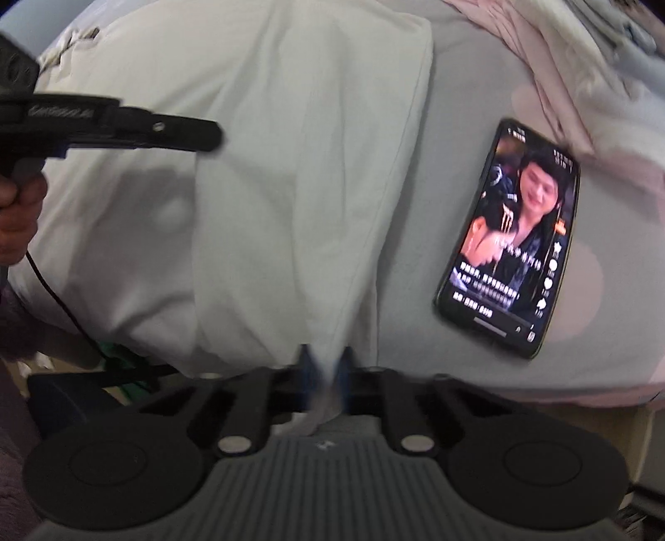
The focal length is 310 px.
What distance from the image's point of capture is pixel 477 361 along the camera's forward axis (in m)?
0.157

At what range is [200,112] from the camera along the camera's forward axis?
0.205 metres

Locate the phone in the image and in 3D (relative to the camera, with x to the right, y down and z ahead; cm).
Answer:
(511,241), at (10.6, -2.3, 15.9)

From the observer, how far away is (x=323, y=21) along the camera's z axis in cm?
22.7

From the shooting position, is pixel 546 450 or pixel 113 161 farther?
pixel 113 161

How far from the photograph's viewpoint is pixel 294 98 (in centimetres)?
19.7

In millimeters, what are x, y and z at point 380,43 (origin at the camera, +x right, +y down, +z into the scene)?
(45, -204, 209)

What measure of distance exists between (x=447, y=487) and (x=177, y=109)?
285 millimetres

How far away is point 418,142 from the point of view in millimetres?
186

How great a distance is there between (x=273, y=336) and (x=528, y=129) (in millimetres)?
222

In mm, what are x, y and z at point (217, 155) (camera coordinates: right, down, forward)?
(-75, -84, 190)

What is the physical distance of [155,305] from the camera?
18.5cm

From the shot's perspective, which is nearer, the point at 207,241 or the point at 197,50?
the point at 207,241

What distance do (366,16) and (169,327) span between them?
33.3cm

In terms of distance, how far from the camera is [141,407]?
2.52 inches

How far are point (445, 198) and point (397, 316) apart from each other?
3.03 inches

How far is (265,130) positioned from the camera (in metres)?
0.188

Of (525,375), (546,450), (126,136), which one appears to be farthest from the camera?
(525,375)
